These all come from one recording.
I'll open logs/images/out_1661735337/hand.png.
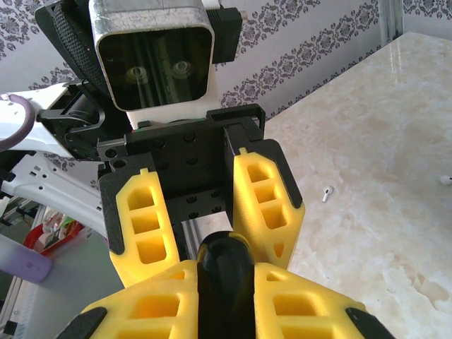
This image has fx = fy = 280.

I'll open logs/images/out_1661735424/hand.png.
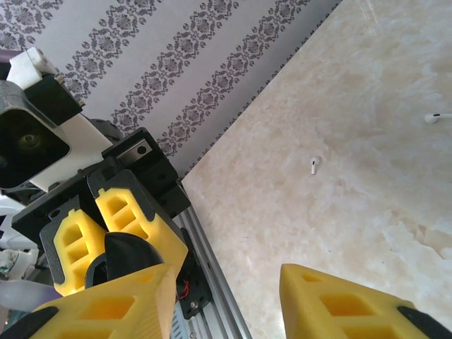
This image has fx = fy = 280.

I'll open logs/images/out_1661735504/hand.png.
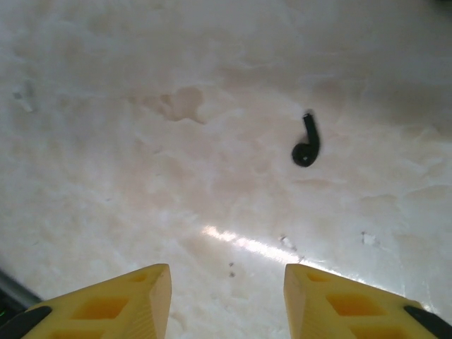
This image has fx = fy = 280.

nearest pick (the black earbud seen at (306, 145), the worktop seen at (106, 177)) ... The black earbud.
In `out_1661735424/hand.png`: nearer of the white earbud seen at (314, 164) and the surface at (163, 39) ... The white earbud seen at (314, 164).
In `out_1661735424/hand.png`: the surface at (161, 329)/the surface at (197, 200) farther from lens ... The surface at (197, 200).
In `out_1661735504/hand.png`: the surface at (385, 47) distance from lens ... 150 mm.
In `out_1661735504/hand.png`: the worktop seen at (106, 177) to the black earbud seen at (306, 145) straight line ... 194 mm.
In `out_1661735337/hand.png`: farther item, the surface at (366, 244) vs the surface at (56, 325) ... The surface at (56, 325).
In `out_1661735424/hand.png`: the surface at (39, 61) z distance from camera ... 146 mm.
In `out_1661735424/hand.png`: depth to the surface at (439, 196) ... 346 mm.
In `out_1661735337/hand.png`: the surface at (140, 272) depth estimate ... 105 mm.
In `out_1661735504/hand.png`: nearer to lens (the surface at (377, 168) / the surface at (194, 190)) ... The surface at (377, 168).
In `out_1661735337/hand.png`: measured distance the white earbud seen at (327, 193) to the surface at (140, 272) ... 462 mm.
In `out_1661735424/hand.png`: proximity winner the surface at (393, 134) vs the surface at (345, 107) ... The surface at (393, 134).
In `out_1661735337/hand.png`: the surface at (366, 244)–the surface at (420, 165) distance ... 175 mm.
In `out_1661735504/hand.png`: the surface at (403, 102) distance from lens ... 150 mm.
